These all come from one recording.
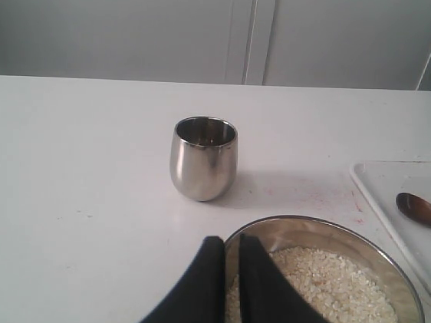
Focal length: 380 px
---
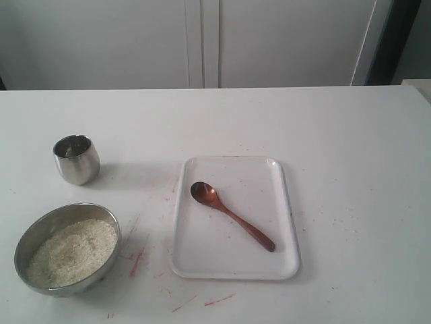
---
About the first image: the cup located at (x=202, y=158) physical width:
79 mm.
